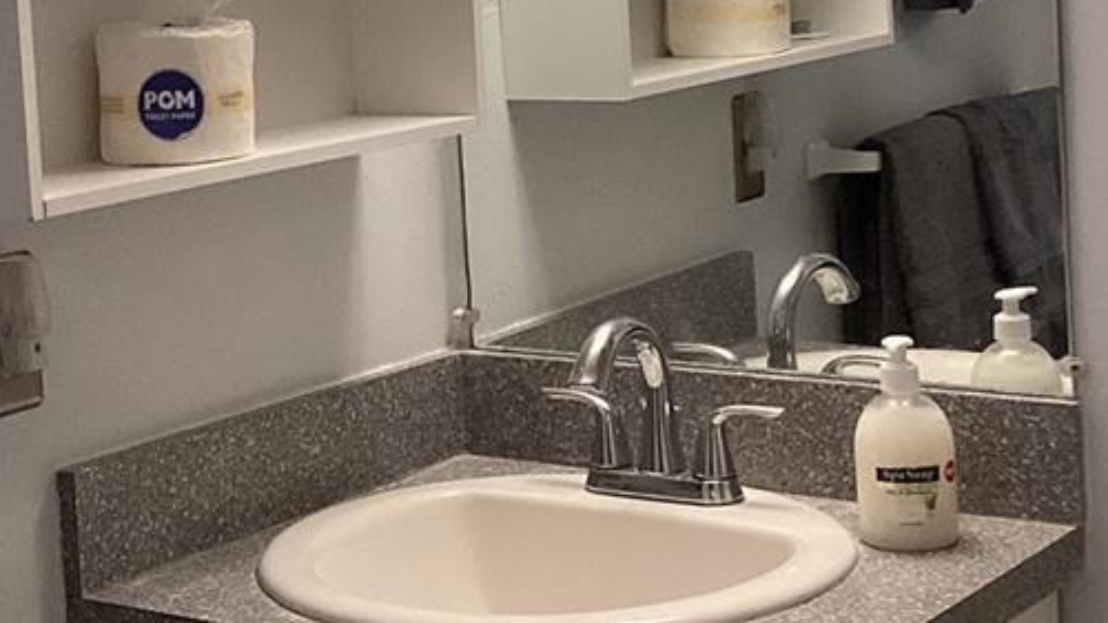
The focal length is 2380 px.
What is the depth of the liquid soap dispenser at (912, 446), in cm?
195.2
